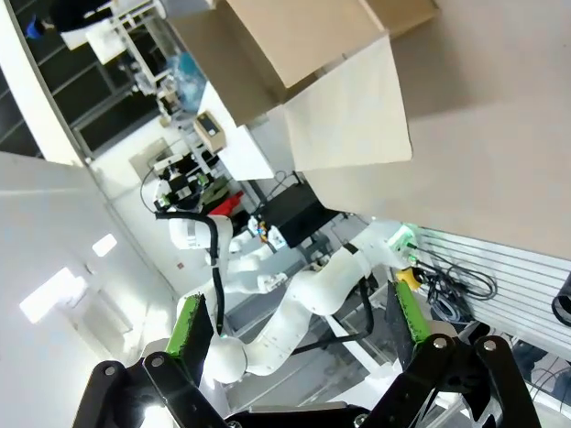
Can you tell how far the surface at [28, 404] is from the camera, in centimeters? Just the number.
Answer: 106.6
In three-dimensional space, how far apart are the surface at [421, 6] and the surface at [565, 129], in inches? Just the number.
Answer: 7.9
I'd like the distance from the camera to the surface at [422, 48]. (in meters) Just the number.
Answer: 0.361
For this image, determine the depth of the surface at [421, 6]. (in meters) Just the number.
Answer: 0.287
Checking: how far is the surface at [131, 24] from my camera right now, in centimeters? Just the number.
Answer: 269.1
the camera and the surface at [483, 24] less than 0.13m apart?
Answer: no
